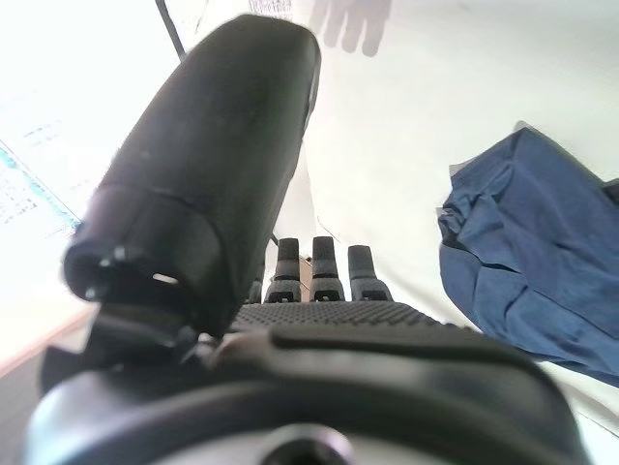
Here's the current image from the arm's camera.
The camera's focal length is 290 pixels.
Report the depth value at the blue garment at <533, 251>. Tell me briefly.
31.9cm or so.
